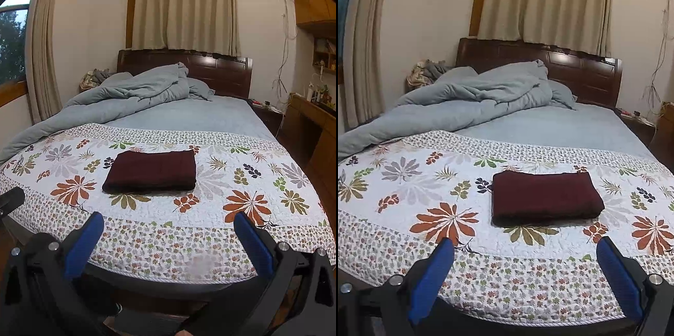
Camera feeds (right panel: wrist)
Please report the distance between the lens and the maroon pants near (545, 198). -> 56.1 centimeters
What's the overall length of the maroon pants near (545, 198)? -> 31.9 centimeters
Estimate how far from the lens the floral quilt near (639, 197) is. -> 65.2 centimeters
